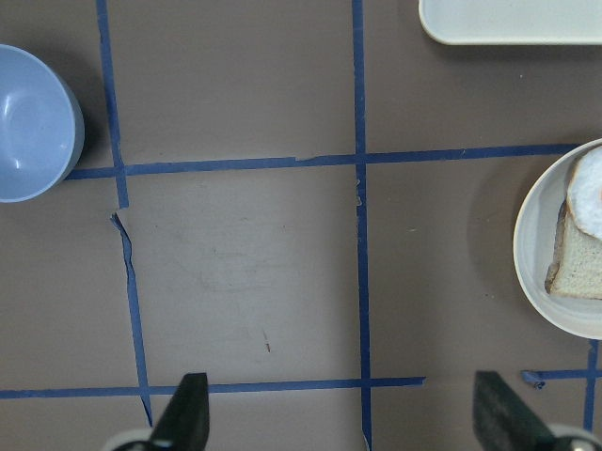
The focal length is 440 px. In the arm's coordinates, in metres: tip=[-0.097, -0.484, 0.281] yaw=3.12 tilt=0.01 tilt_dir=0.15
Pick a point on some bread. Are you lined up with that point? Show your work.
Bread: pixel (576, 268)
Where the gripper would land: (321, 250)
Gap right in the picture ≈ 0.248 m
Gap up in the picture ≈ -0.020 m
Picture right, in the arm's axes = (cos(yaw), sin(yaw)) = (cos(3.12), sin(3.12)) = (-1.000, 0.022)
Picture up, in the arm's axes = (-sin(yaw), cos(yaw)) = (-0.022, -1.000)
Move = gap right * picture right + gap up * picture up = 0.248 * (-1.000, 0.022) + (-0.020) * (-0.022, -1.000) = (-0.248, 0.025) m
Target = tip + move = (-0.097, -0.484) + (-0.248, 0.025) = (-0.345, -0.459) m
Length of the move = sqrt((-0.248)^2 + 0.025^2) = 0.249 m
Lined up (within 0.02 m)? 0.249 >= 0.02, so no
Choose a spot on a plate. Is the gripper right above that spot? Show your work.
Plate: pixel (578, 317)
Where the gripper would land: (321, 250)
Gap right in the picture ≈ 0.259 m
Gap up in the picture ≈ -0.072 m
Picture right, in the arm's axes = (cos(yaw), sin(yaw)) = (cos(3.12), sin(3.12)) = (-1.000, 0.022)
Picture up, in the arm's axes = (-sin(yaw), cos(yaw)) = (-0.022, -1.000)
Move = gap right * picture right + gap up * picture up = 0.259 * (-1.000, 0.022) + (-0.072) * (-0.022, -1.000) = (-0.257, 0.078) m
Target = tip + move = (-0.097, -0.484) + (-0.257, 0.078) = (-0.354, -0.406) m
Length of the move = sqrt((-0.257)^2 + 0.078^2) = 0.269 m
Lined up (within 0.02 m)? 0.269 >= 0.02, so no
